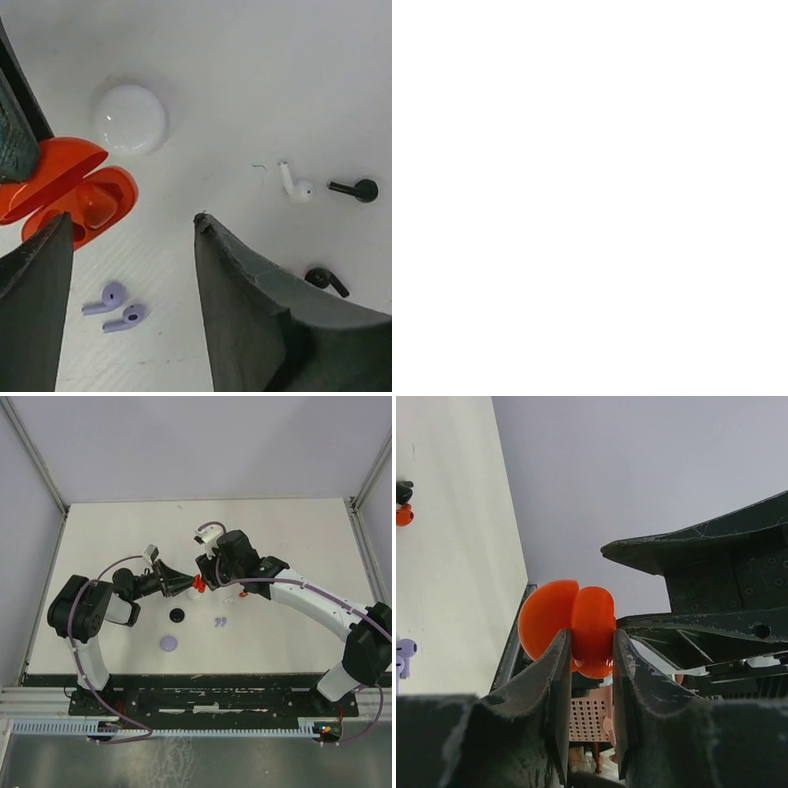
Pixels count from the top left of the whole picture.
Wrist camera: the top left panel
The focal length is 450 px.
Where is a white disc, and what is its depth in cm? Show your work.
Location: (129, 119)
Opposite edges: (92, 121), (167, 121)
Span in pixels = 167 − 92 = 75 px
Actual span ≈ 5.1 cm
Distance = focal length × actual span ÷ span in pixels = 450 × 5.1 ÷ 75 = 30.6 cm
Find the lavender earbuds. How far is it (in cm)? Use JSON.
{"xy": [114, 297], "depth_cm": 30.7}
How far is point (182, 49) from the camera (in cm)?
31.9
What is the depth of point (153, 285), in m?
0.317
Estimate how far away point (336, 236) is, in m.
0.314
